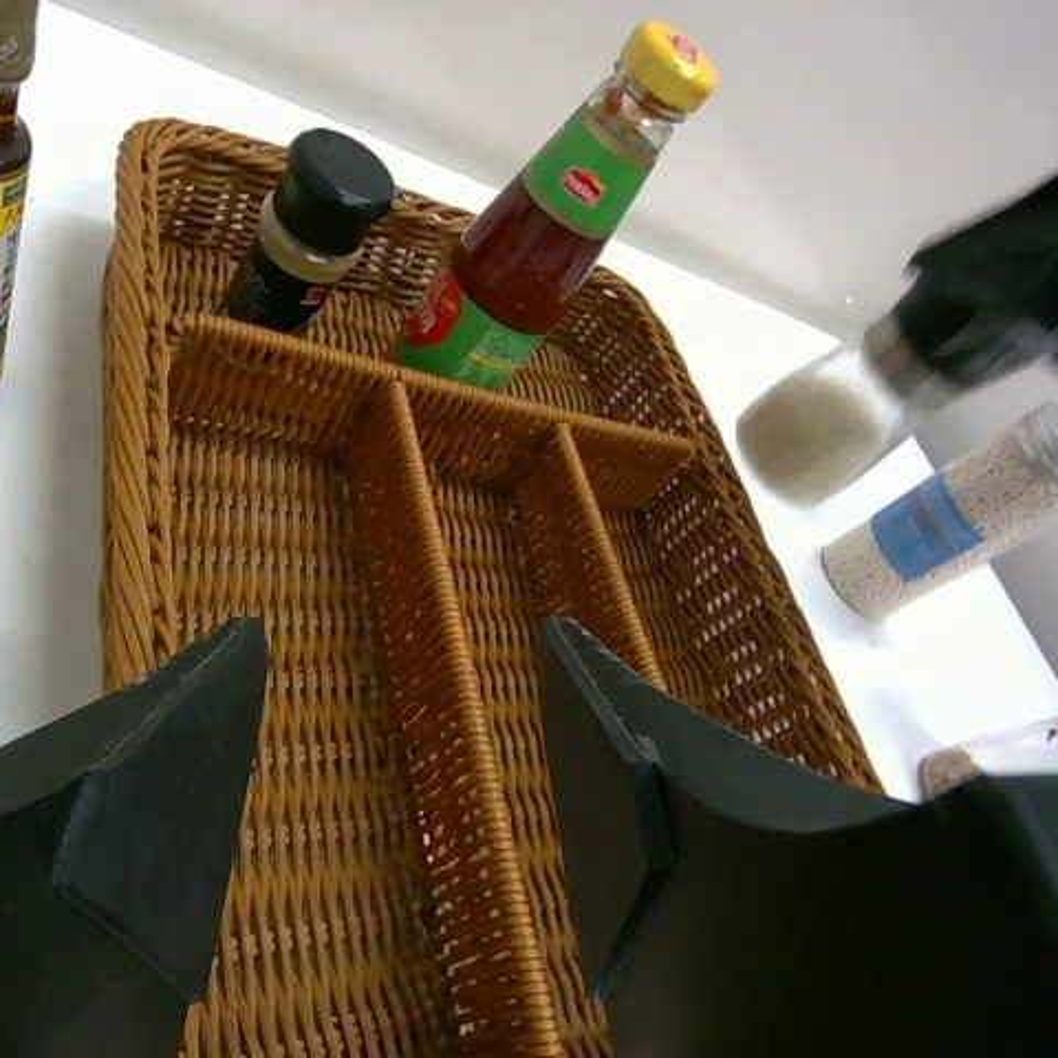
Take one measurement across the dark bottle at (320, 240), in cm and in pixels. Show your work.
True span ~ 3.8 cm
Endpoints: (261, 213), (357, 258)
Span in pixels = sqrt((357 - 261)**2 + (258 - 213)**2) = 106 px
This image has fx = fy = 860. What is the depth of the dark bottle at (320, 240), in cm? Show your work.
Distance = focal length * true span / span in pixels = 860 * 3.8 / 106 = 30.8 cm
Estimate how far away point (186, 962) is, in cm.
10.5
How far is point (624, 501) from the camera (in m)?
0.442
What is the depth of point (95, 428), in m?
0.328
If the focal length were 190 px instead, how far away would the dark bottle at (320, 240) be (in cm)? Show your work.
Distance = focal length * true span / span in pixels = 190 * 3.8 / 106 = 6.8 cm
